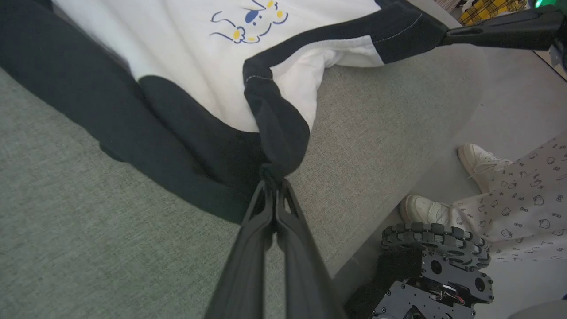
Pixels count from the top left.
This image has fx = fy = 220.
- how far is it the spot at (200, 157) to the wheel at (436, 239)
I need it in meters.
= 0.491
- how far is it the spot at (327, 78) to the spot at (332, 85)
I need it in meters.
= 0.009
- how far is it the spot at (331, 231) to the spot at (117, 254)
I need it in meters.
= 0.152
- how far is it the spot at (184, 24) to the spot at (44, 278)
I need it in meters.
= 0.199
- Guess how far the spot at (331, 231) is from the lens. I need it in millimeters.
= 187
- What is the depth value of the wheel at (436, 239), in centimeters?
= 42.5
